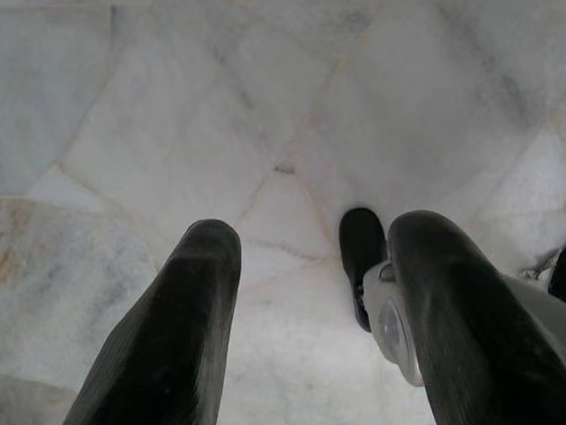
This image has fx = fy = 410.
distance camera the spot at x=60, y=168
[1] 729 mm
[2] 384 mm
[1] 729 mm
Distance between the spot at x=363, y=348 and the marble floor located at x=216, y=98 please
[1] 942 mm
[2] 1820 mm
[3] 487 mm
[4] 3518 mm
[3] 487 mm
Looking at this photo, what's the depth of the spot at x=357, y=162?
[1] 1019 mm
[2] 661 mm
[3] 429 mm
[2] 661 mm
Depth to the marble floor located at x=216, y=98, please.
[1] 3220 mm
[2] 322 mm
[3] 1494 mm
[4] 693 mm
[4] 693 mm
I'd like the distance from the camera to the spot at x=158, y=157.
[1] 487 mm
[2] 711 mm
[2] 711 mm
